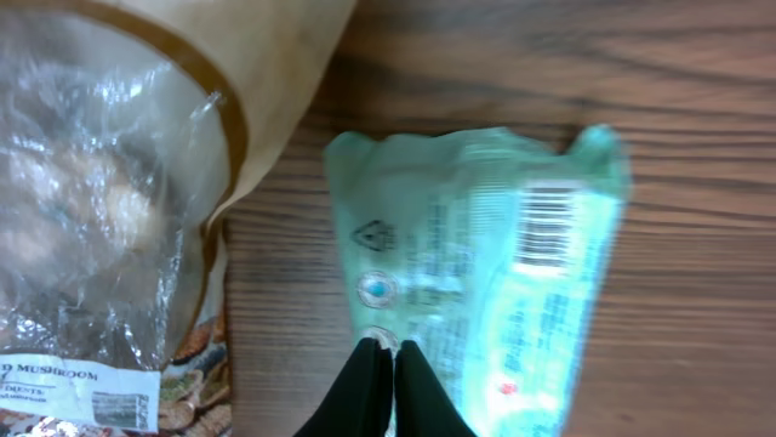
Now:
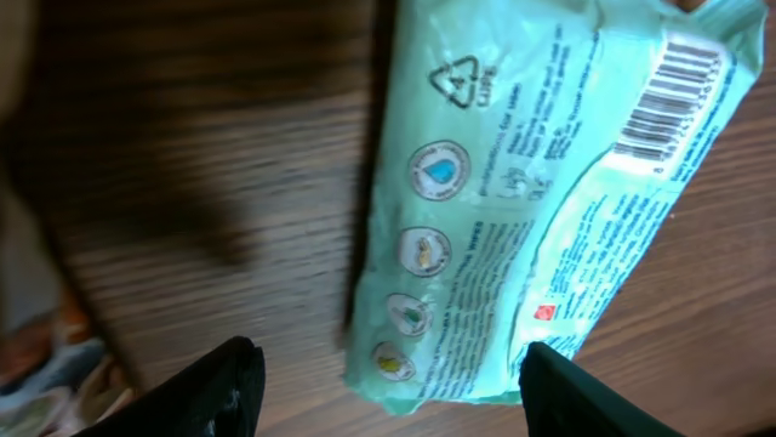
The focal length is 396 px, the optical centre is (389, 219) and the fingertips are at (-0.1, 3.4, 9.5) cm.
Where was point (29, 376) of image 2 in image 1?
[193, 357]
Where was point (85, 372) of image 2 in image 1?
[213, 364]
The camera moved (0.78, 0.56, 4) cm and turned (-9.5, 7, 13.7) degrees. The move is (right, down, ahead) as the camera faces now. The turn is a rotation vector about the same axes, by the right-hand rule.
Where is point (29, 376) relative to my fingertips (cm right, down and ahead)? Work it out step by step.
Match in image 1: (193, 357)
Lens distortion: small
Without the rotation = (193, 357) rotated by (9.5, -7, -13.7) degrees = (174, 342)
Disparity in x = 174 - 29 = 145 px
Pixels from centre = 174 - 389 = -215 px
Depth = (focal length * move right - pixels from centre * move ahead) / disparity = (396 * 0.78 - (-215) * 4) / 145 = (308.88 - (-860)) / 145 = 1168.88 / 145 = 8.1 cm
Right of the camera = (x - centre x) * depth / focal length = (29 - 389) * 8.1 / 396 = -7.4 cm
Down from the camera = (y - centre y) * depth / focal length = (376 - 219) * 8.1 / 396 = 3.2 cm
From the fingertips = (right, down, depth) - fingertips = (-7.4, 3.2, 8.1) - (-0.1, 3.4, 9.5) = (-7.3, -0.2, -1.4) cm
Between the fingers? no
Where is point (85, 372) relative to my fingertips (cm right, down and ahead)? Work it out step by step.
Match in image 1: (213, 364)
Lens distortion: small
Without the rotation = (213, 364) rotated by (9.5, -7, -13.7) degrees = (196, 342)
Disparity in x = 196 - 85 = 111 px
Pixels from centre = 196 - 389 = -193 px
Depth = (focal length * move right - pixels from centre * move ahead) / disparity = (396 * 0.78 - (-193) * 4) / 111 = (308.88 - (-772)) / 111 = 1080.88 / 111 = 9.7 cm
Right of the camera = (x - centre x) * depth / focal length = (85 - 389) * 9.7 / 396 = -7.4 cm
Down from the camera = (y - centre y) * depth / focal length = (372 - 219) * 9.7 / 396 = 3.7 cm
From the fingertips = (right, down, depth) - fingertips = (-7.4, 3.7, 9.7) - (-0.1, 3.4, 9.5) = (-7.3, 0.3, 0.2) cm
Between the fingers? no
